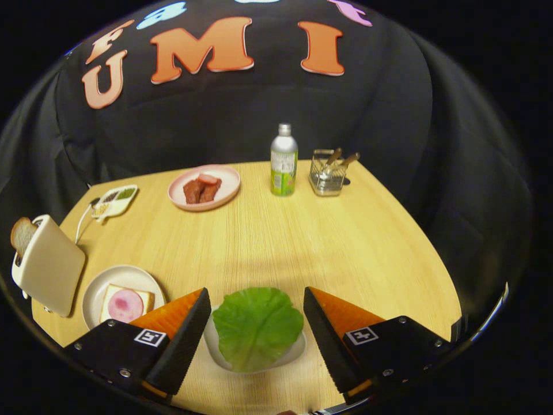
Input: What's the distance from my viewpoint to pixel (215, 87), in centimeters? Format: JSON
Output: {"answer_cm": 49.2}
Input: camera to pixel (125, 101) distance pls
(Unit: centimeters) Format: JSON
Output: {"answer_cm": 44.8}
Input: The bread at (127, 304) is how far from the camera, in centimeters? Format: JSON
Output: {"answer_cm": 19.1}
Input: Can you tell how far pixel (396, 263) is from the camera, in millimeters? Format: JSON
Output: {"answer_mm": 299}
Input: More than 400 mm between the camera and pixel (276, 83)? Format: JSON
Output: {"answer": true}
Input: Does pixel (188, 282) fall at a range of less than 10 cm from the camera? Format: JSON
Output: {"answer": false}
